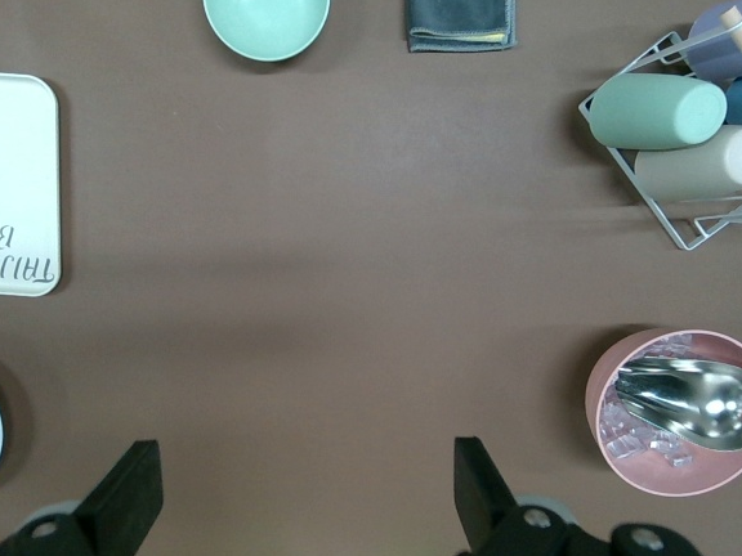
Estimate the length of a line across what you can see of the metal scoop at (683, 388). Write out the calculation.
Real span ≈ 9.3 cm
Edge pixels: (681, 437), (685, 359)
Span in pixels = √((685 − 681)² + (437 − 359)²) = 78 px
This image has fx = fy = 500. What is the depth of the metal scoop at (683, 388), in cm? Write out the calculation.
Distance = focal length × real span / span in pixels = 500 × 9.3 / 78 = 59.6 cm
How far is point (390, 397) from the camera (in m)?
0.64
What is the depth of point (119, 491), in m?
0.12
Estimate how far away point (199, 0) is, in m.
0.57
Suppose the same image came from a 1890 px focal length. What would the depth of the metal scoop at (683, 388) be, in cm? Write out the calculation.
Distance = focal length × real span / span in pixels = 1890 × 9.3 / 78 = 225.3 cm
